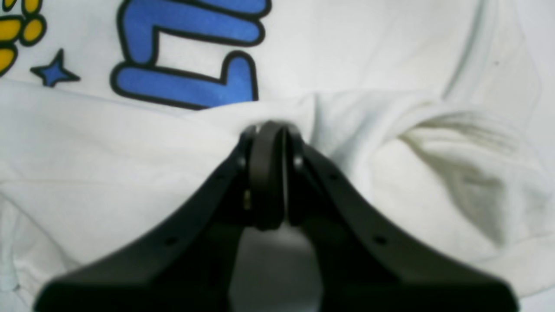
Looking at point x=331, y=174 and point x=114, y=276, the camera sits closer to point x=114, y=276.
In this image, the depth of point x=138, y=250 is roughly 0.054 m.
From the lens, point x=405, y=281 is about 0.046 m away.
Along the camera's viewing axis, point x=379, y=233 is 0.060 m out.
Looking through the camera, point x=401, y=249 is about 0.055 m away.
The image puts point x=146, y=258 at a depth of 0.051 m.
